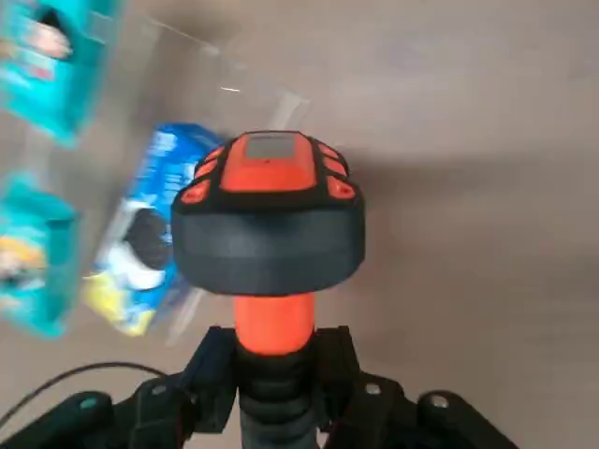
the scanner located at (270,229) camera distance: 8.5 cm.
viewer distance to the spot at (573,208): 28.4 cm.
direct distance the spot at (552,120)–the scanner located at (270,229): 28.3 cm.
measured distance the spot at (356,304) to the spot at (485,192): 15.4 cm.
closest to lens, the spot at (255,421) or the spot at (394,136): The spot at (255,421).
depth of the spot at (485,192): 29.6 cm.
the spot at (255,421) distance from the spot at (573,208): 29.3 cm.
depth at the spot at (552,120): 27.1 cm.
